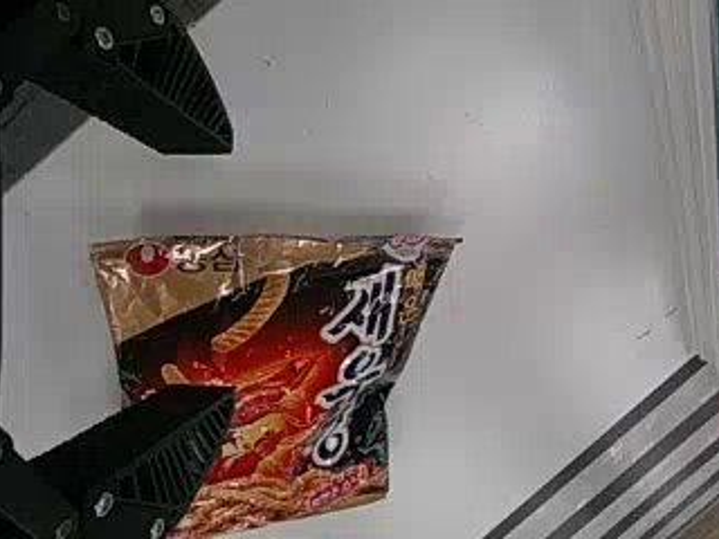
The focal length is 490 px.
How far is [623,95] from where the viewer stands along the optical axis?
11.13 inches

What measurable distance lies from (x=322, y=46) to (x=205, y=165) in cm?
7.1

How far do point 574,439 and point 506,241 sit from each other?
1.108ft

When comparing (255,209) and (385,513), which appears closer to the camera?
(255,209)

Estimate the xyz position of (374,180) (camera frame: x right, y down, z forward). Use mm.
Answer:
(8, -46, 253)

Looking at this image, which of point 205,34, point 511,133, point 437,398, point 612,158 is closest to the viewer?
point 205,34

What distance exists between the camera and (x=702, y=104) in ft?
0.864

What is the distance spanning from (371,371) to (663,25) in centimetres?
25.1

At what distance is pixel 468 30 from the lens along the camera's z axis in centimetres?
22.6

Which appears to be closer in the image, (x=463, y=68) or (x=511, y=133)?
(x=463, y=68)

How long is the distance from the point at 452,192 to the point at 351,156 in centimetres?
6.8

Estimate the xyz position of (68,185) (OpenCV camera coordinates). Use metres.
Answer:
(-0.113, -0.033, 0.203)

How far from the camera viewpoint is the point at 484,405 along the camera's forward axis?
0.415 meters

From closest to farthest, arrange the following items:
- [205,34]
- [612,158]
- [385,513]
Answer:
[205,34], [612,158], [385,513]

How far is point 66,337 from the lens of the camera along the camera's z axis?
23.7cm

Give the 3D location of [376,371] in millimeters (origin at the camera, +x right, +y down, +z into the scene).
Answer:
(10, 59, 284)

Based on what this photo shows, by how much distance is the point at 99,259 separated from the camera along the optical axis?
19.7cm

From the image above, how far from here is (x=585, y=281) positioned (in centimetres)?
37.7

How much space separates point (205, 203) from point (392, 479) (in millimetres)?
301

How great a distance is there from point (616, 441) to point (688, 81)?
9.783 feet

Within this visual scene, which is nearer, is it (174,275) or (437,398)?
(174,275)

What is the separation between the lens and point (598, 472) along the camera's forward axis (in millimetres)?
2871

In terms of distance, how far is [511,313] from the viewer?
1.181 ft
